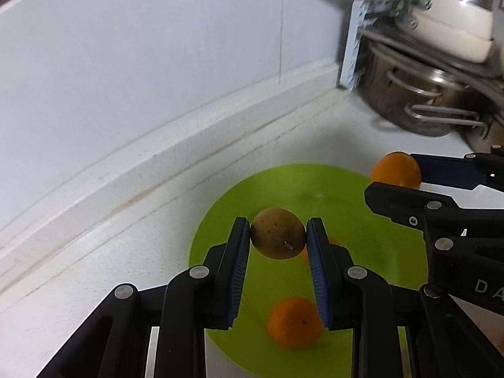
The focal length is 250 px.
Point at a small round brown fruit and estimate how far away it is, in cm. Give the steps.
Location: (277, 231)
Endpoints: (278, 207), (278, 259)
Size in pixels = 259 - 207 = 52 px
Real size: about 2.5 cm
Depth = focal length * real size / size in pixels = 250 * 2.5 / 52 = 12.0 cm
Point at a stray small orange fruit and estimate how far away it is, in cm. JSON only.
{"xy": [295, 326], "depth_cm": 14.8}
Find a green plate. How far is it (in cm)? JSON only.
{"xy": [330, 193], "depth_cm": 26.7}
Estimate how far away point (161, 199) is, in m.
0.267
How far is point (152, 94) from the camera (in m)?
0.230
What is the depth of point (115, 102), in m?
0.204
